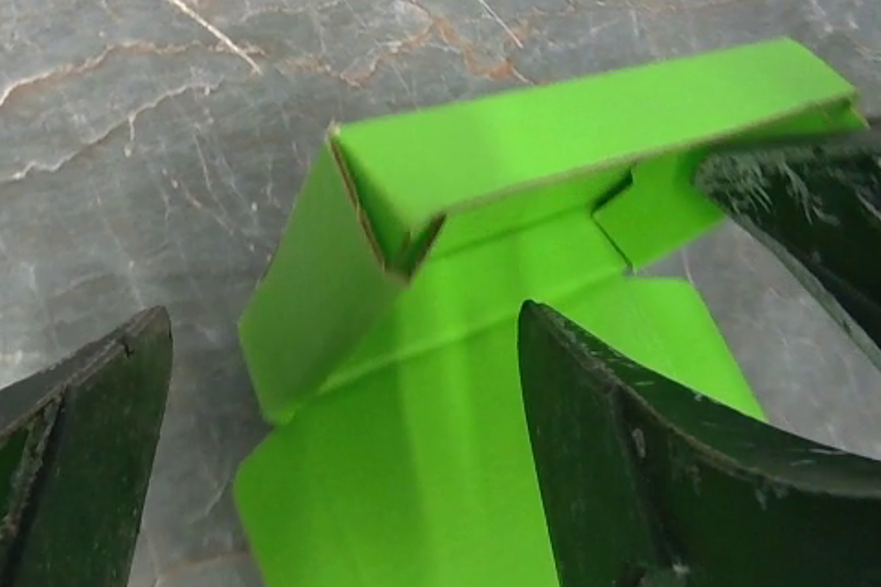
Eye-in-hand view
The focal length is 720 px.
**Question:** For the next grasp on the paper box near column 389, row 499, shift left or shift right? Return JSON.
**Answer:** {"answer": "right"}

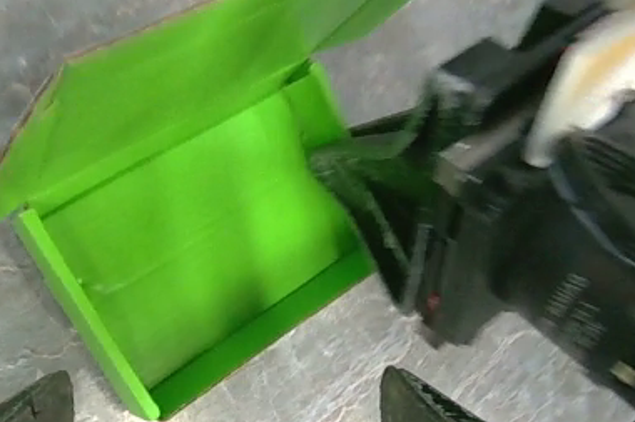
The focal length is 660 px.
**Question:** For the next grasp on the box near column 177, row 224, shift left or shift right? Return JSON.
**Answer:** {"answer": "left"}

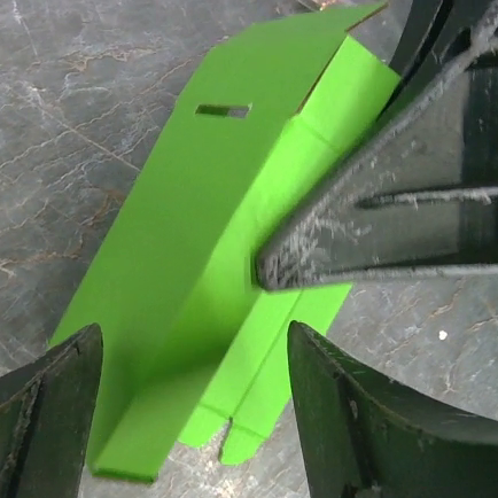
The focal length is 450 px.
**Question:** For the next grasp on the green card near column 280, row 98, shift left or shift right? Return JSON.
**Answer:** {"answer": "right"}

